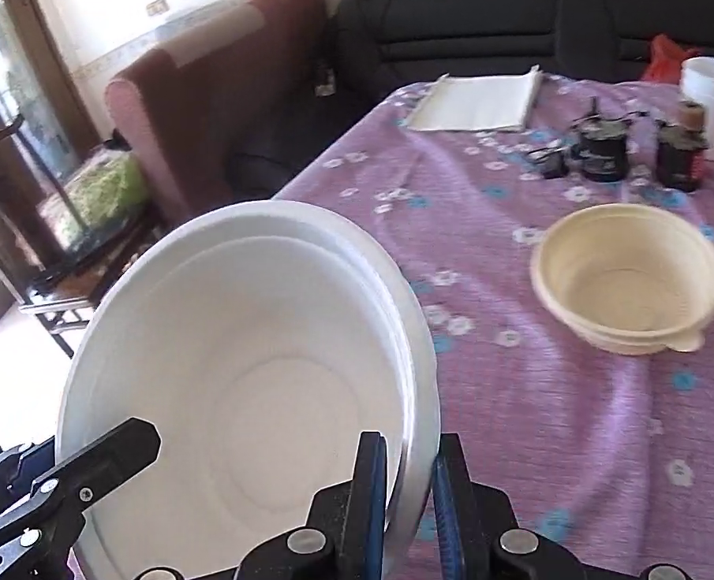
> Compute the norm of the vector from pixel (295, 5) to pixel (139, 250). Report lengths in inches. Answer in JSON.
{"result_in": 43.2}
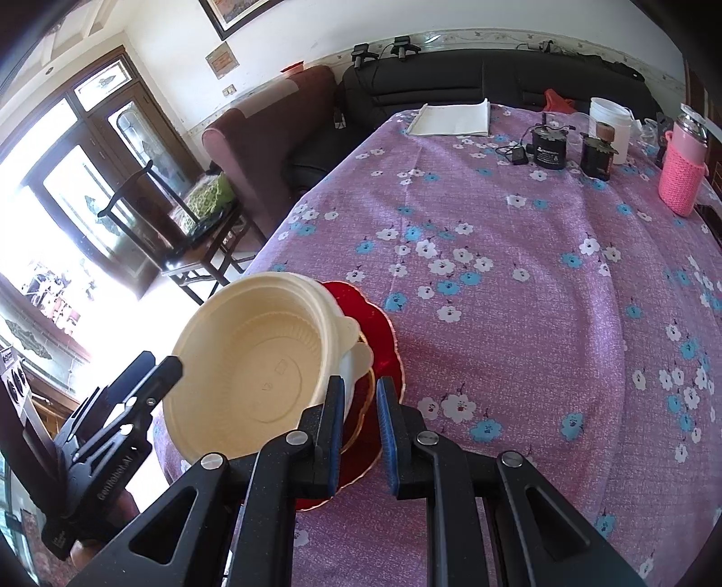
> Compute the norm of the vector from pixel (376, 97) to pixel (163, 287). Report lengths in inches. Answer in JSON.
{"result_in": 93.3}
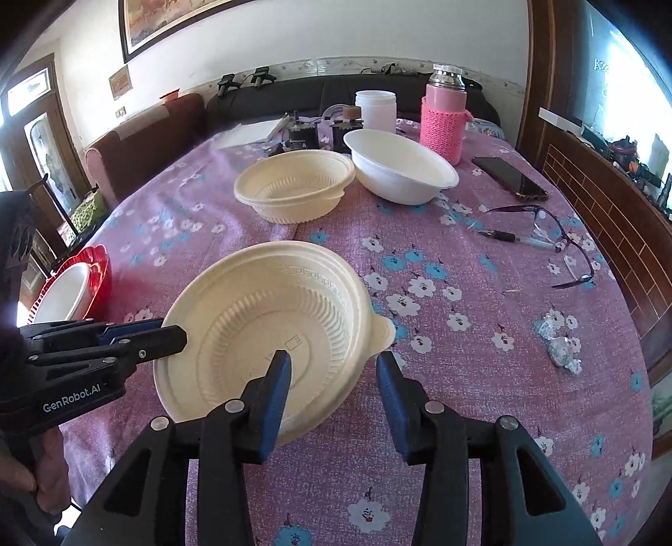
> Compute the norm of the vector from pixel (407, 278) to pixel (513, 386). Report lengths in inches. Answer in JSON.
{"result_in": 5.3}
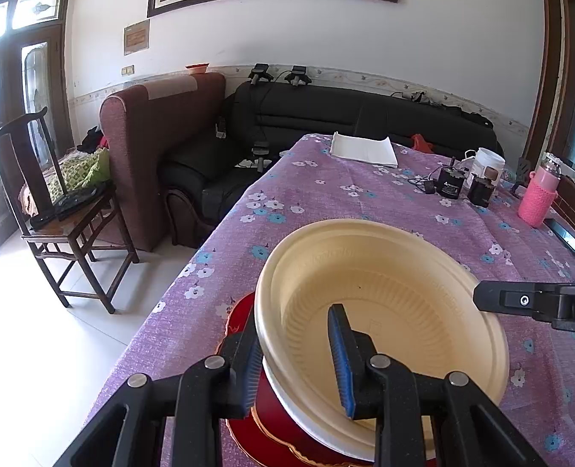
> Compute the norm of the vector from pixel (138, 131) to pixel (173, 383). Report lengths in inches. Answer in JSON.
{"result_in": 50.6}
